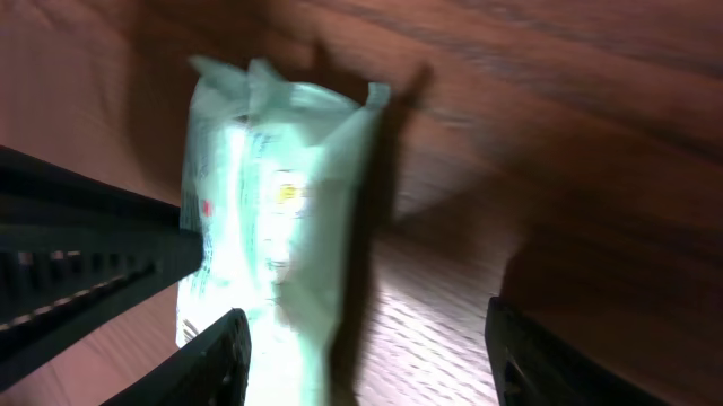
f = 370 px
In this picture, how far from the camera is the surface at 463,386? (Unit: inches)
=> 4.3
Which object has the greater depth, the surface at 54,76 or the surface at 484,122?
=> surface at 54,76
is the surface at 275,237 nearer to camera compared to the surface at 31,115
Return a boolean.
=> True
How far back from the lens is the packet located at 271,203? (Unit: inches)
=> 4.2
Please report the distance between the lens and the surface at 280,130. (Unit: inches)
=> 4.0
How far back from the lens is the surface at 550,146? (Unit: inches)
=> 3.6
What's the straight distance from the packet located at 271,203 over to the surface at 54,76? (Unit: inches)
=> 8.4
